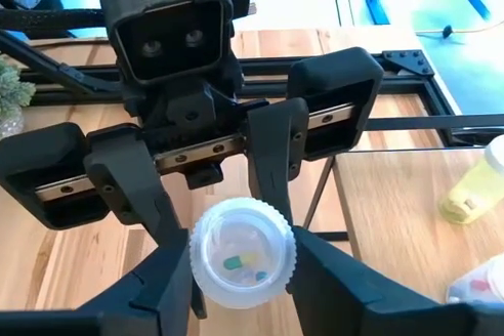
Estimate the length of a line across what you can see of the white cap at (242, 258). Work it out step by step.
Actual size ~ 3.2 cm
Edge pixels: (242, 198), (242, 307)
Size in pixels = 307 - 198 = 109 px
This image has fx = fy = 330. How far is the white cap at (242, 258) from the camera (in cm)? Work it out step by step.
Depth = focal length * actual size / size in pixels = 330 * 3.2 / 109 = 9.7 cm
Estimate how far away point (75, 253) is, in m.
0.381
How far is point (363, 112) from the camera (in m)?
0.175
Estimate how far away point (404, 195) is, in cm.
23.3
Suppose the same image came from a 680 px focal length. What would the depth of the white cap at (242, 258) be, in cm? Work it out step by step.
Depth = focal length * actual size / size in pixels = 680 * 3.2 / 109 = 20.0 cm
